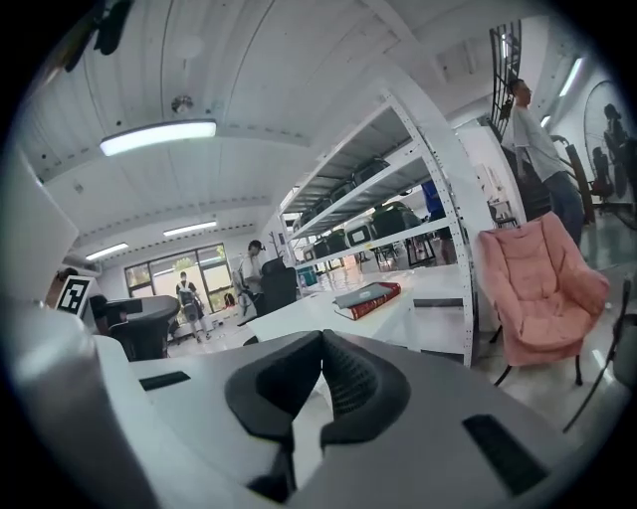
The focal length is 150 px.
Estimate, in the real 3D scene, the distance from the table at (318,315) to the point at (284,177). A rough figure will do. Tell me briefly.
About 3155 millimeters.

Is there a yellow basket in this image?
nope

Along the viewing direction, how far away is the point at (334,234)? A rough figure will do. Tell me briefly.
Maybe 1644 millimeters.

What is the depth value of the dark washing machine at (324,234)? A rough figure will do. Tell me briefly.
I don't see any dark washing machine in this image.

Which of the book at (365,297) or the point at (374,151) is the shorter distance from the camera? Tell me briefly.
The book at (365,297) is nearer.

